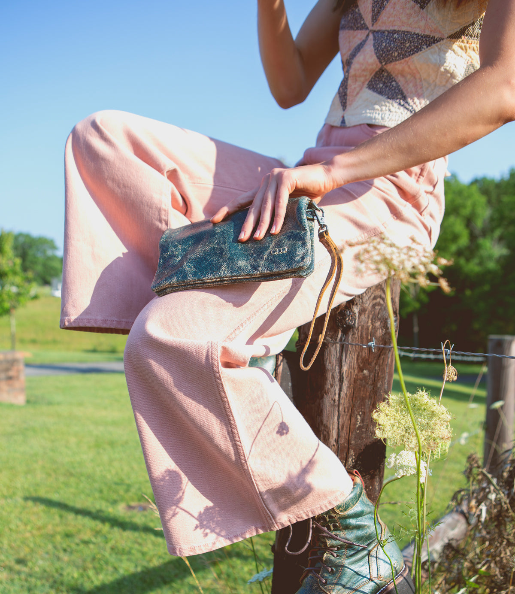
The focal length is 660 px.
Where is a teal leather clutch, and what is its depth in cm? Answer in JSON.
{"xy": [249, 257], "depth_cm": 75.9}
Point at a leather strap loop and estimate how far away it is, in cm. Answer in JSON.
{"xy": [331, 275], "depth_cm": 73.1}
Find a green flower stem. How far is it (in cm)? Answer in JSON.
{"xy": [419, 457], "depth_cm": 62.9}
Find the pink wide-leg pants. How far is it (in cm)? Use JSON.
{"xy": [215, 331], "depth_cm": 75.9}
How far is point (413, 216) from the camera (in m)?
0.866
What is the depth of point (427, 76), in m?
0.886
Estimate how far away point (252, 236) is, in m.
0.786
